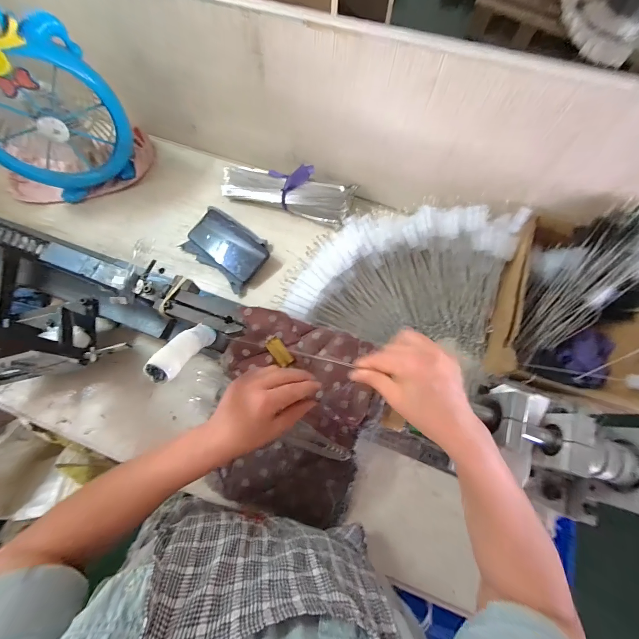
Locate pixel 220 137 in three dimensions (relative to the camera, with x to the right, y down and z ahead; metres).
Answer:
(-0.212, -0.391, 0.610)

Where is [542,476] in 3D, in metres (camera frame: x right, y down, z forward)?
(0.296, 0.208, 0.377)

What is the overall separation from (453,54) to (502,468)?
1.530 feet

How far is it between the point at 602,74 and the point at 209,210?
0.604 meters

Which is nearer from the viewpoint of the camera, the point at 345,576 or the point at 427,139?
the point at 345,576

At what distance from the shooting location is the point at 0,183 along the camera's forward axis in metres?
0.607

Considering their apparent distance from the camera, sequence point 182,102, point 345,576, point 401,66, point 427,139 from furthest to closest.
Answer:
point 182,102
point 427,139
point 401,66
point 345,576

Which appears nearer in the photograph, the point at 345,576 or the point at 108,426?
the point at 345,576

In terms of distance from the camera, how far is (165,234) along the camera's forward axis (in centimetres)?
56.2

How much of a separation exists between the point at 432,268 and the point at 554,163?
0.704 ft

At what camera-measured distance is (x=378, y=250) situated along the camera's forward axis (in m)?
0.492

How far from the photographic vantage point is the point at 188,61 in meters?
0.484

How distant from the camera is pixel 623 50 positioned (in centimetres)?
167.0

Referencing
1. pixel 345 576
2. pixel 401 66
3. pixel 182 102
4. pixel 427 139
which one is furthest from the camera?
pixel 182 102

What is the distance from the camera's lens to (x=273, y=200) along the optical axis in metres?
0.584

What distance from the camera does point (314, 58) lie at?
15.77 inches

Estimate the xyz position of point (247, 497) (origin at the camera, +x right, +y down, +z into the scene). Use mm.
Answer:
(-108, 265, 424)

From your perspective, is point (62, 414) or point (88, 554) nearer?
point (88, 554)

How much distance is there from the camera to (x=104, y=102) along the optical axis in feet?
1.650

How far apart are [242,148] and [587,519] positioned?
826 millimetres

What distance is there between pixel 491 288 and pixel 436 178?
218mm

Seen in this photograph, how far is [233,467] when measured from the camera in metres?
0.431

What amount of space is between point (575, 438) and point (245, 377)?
36.4 cm
